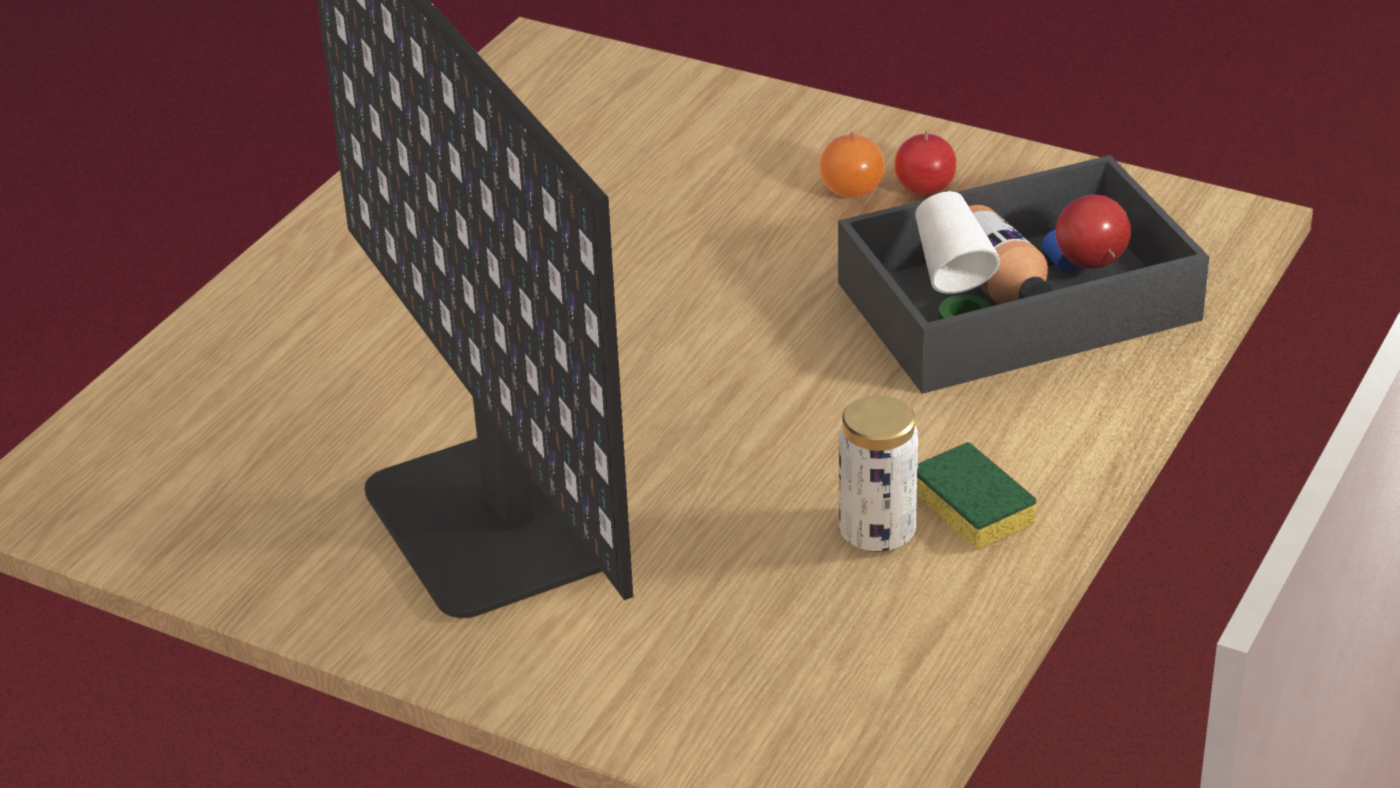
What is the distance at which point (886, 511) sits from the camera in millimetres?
2265

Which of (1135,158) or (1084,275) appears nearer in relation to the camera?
(1084,275)

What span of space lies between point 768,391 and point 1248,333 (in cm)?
146.9

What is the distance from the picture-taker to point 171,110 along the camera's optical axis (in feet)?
14.311

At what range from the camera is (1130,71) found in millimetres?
4365

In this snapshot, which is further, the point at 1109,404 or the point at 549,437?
the point at 1109,404

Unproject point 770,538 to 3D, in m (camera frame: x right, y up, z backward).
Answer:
(0.062, -0.127, -2.319)

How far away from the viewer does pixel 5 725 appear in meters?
3.205

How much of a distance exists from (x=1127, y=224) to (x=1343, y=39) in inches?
79.94

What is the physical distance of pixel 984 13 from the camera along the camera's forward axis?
453.7 centimetres

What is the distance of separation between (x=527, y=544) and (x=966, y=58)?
229.9cm

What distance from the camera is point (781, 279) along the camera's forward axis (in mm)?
2639

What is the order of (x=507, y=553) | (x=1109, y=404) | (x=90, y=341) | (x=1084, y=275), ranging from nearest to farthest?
(x=507, y=553) < (x=1109, y=404) < (x=1084, y=275) < (x=90, y=341)

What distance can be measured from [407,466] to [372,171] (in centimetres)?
27.3

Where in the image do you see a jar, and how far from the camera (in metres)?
(878,473), 2.239 metres

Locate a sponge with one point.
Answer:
[974,495]

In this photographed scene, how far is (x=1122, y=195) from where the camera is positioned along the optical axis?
264.3 centimetres

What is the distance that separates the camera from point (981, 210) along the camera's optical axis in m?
2.603

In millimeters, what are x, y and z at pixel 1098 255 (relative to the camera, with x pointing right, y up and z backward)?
(387, 134, -2553)
